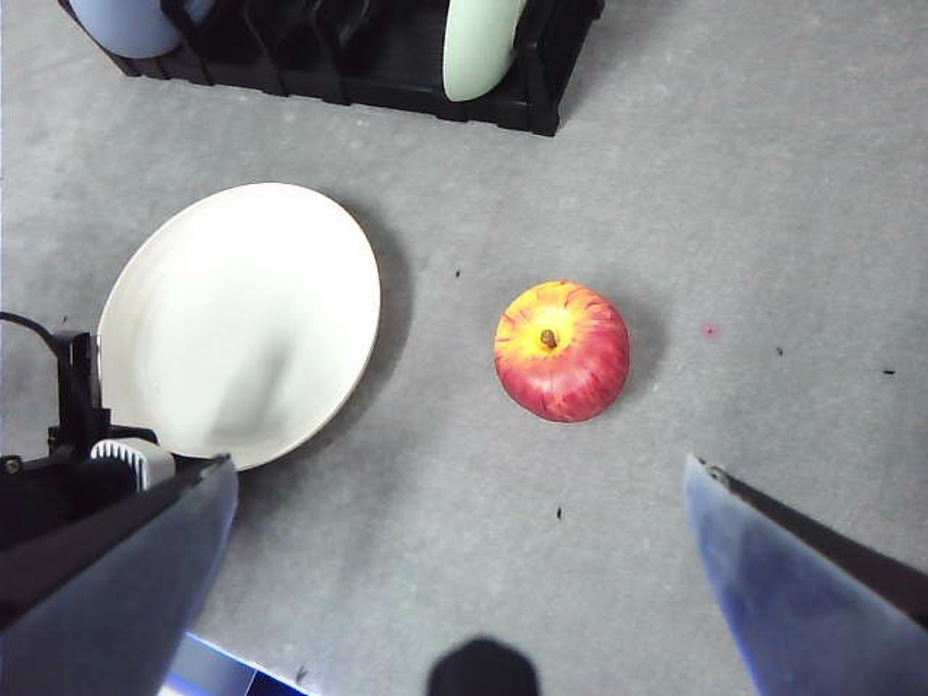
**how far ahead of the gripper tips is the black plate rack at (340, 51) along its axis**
16.2 inches

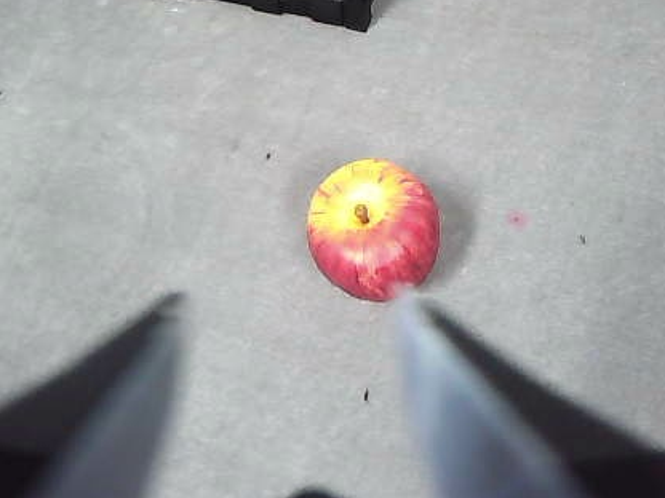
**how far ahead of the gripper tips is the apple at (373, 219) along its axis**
8.7 inches

